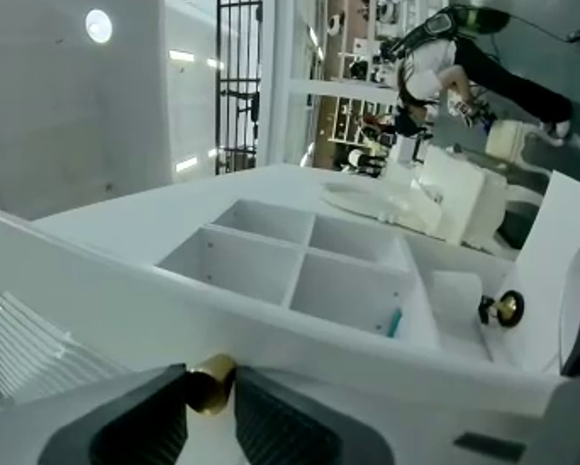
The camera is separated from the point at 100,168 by 4.27 meters.
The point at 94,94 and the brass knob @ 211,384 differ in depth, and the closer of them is the brass knob @ 211,384.
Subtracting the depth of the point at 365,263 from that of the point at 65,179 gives 2.79 meters.
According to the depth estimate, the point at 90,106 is 3.65 meters from the camera.
